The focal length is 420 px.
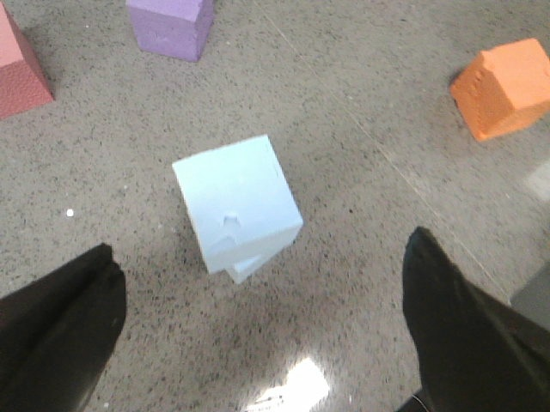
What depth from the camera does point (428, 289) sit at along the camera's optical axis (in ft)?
0.31

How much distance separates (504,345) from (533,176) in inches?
15.35

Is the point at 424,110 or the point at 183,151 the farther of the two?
the point at 424,110

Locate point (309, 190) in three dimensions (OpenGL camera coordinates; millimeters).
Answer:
(30, -4, -372)

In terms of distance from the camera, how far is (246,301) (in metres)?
0.33

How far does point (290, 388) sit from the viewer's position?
315mm

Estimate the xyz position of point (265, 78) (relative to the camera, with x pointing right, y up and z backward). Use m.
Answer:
(-0.010, 0.106, -0.410)

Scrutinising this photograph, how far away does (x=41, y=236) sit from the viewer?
1.100 feet

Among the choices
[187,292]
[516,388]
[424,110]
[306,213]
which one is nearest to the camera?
[516,388]

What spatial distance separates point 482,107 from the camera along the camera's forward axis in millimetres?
387

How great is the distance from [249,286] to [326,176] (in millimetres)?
119

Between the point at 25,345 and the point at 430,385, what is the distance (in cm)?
7.8

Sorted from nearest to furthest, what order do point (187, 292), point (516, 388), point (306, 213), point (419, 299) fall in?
1. point (516, 388)
2. point (419, 299)
3. point (187, 292)
4. point (306, 213)

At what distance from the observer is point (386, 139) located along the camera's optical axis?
399 millimetres

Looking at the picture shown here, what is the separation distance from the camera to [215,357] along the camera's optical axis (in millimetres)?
317

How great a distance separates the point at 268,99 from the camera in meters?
0.40

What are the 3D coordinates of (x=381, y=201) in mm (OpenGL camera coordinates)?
(95, -13, -376)

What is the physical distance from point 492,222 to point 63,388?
382mm

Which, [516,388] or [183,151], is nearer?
[516,388]

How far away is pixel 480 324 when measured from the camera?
0.08 meters

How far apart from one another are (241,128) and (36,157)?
175mm

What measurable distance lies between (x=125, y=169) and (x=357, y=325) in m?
0.23

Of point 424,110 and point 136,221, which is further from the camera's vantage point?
point 424,110
